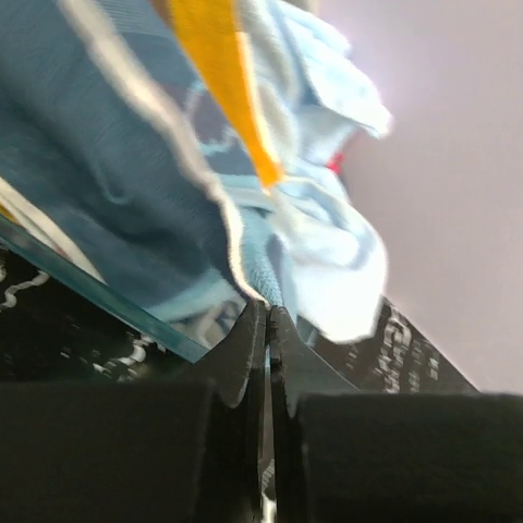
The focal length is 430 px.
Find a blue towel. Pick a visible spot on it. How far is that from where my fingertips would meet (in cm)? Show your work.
Where the fingertips would meet: pixel (269, 320), depth ≈ 14.9 cm
Blue towel: pixel (95, 130), depth ≈ 20.1 cm
Ahead = object depth − fingertip depth = 20.1 − 14.9 = 5.2 cm
Right of the fingertips ≈ -8.4 cm
Down from the fingertips ≈ -8.4 cm
Distance = √(ahead² + right² + down²) = √(5.2² + (-8.4)² + (-8.4)²) = 13.0 cm
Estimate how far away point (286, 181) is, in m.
0.34
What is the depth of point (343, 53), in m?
0.32
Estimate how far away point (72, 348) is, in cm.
26.6
